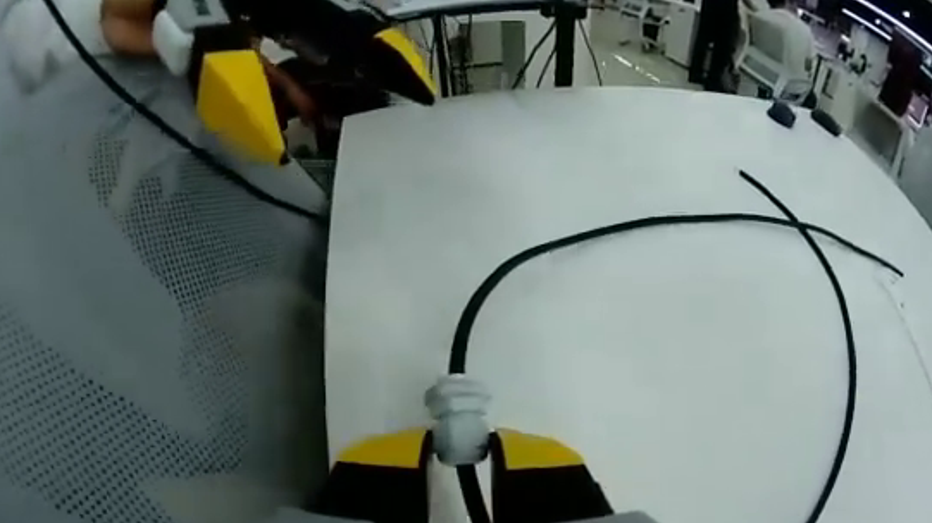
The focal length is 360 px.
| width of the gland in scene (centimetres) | 1.8 |
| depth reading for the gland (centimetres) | 11.5 |
